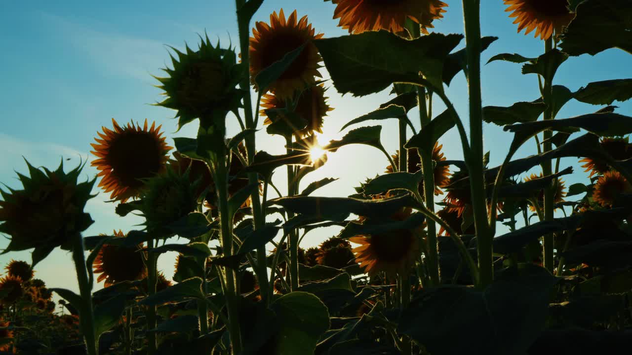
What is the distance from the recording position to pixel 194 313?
2369 mm

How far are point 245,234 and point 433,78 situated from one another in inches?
42.4

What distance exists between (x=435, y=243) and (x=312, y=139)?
0.84m

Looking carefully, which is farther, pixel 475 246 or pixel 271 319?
pixel 475 246

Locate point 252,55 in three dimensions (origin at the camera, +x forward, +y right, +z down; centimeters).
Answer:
(242, -33, -64)

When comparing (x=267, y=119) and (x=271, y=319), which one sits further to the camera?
(x=267, y=119)

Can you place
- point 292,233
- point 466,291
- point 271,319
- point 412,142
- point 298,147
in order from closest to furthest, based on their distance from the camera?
1. point 466,291
2. point 271,319
3. point 412,142
4. point 298,147
5. point 292,233

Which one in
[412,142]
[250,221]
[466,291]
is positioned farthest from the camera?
[250,221]

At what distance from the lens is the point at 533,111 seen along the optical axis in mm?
1601

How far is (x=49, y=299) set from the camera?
27.0 feet

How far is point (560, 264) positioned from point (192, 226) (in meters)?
1.32

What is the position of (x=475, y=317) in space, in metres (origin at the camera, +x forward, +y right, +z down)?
(0.77, 0.27, 0.23)

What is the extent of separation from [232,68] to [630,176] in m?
1.06

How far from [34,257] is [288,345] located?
0.73 m

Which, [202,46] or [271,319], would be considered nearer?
[271,319]

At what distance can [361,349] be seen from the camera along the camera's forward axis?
1.21 metres

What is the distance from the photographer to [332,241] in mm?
4215

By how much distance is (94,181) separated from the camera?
1.30 metres

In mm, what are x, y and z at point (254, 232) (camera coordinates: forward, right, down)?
(1202, -161, 143)

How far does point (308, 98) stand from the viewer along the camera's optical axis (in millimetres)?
2832

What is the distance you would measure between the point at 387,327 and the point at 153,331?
31.3 inches

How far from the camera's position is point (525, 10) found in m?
2.55

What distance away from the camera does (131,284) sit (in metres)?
2.24
